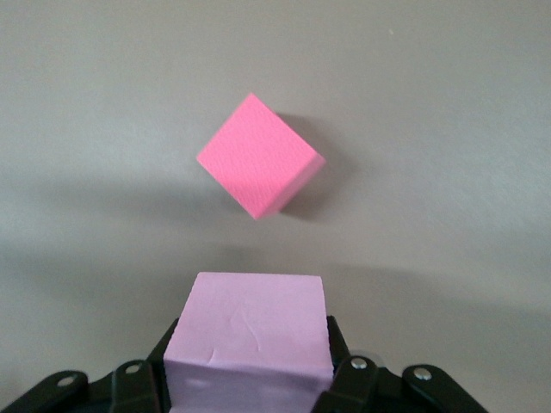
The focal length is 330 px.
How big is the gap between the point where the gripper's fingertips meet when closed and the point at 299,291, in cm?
3.3

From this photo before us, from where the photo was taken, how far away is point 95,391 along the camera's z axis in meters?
0.106

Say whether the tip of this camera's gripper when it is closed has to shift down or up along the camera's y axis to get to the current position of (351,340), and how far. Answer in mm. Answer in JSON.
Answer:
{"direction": "down", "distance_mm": 47}

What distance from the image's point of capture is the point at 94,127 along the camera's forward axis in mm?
320

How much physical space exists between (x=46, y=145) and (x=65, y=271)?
129 millimetres

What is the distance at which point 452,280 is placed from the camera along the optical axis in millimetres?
248

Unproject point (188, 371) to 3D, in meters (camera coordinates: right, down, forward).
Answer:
(-0.031, 0.056, 0.114)

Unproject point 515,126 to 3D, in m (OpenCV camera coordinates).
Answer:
(0.168, -0.058, 0.233)

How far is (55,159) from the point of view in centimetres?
33.3

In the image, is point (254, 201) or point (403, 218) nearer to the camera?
point (254, 201)

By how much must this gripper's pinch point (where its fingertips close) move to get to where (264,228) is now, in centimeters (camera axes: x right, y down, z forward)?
(0.0, -4.3, 11.5)

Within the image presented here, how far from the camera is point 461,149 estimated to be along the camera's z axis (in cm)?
24.2

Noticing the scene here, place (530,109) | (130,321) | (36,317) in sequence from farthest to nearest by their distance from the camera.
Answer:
1. (36,317)
2. (130,321)
3. (530,109)

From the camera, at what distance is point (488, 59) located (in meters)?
0.235

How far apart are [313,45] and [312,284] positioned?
197 mm

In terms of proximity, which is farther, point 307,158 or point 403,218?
point 403,218

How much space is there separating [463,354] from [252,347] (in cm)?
20.6

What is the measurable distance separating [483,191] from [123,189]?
11.93 inches

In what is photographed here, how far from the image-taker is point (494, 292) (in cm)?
24.0

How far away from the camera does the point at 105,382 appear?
11.2 cm

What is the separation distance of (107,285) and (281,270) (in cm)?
17.5

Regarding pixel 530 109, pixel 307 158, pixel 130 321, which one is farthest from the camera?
pixel 130 321

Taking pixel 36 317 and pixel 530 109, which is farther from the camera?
pixel 36 317

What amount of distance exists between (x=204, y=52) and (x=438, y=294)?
0.276m

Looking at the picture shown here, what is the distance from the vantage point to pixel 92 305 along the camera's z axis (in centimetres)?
32.6

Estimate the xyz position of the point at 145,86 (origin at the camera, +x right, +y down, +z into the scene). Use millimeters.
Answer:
(-122, -112, 304)

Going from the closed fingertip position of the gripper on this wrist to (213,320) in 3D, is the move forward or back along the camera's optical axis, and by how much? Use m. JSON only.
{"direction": "back", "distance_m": 0.032}
